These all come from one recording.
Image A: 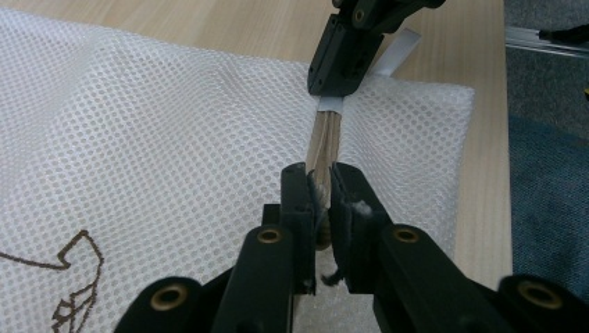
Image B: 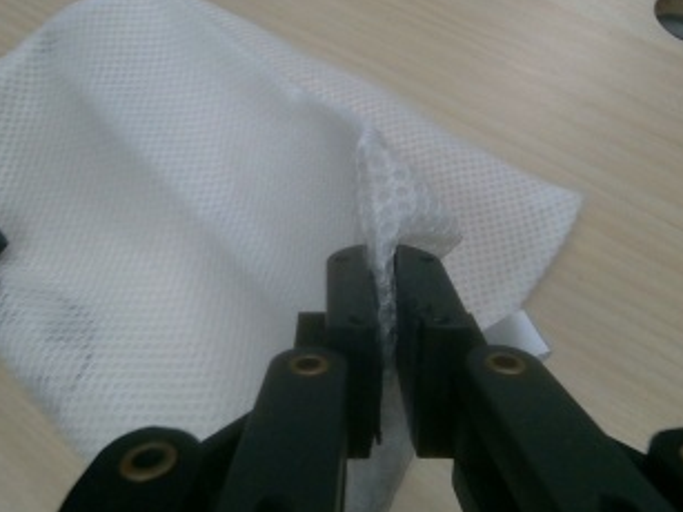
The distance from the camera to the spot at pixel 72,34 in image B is 26cm.
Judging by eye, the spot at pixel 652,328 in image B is 20cm from the camera.
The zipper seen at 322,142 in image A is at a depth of 16cm.
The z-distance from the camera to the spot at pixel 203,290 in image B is 21cm.
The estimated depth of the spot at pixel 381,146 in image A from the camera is 16cm.
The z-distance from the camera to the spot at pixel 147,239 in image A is 14cm.
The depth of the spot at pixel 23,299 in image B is 21cm.
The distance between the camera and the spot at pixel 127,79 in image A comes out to 18cm.
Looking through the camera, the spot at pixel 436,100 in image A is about 15cm away.
